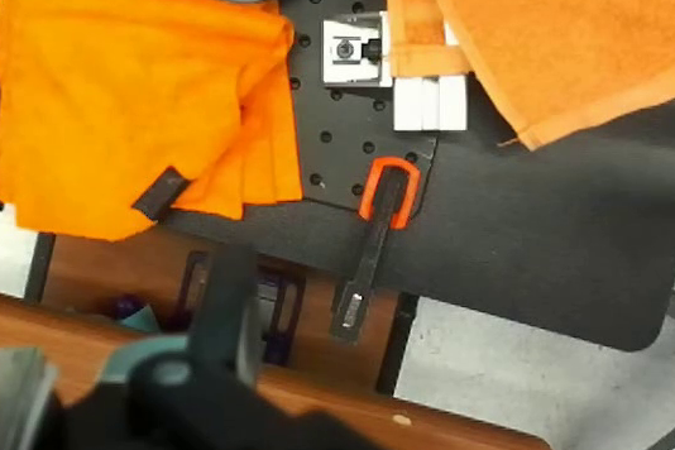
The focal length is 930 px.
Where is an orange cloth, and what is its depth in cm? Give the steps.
Location: (142, 63)
Edge pixels: (1, 93), (290, 100)
Apparent span = sqrt((290 - 1)^2 + (100 - 93)^2) = 289 px
Real span ≈ 16.5 cm
Distance = focal length * real span / apparent span = 930 * 16.5 / 289 = 53.1 cm
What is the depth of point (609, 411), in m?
1.332
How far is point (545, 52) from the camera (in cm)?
44.7
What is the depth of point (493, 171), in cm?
54.2
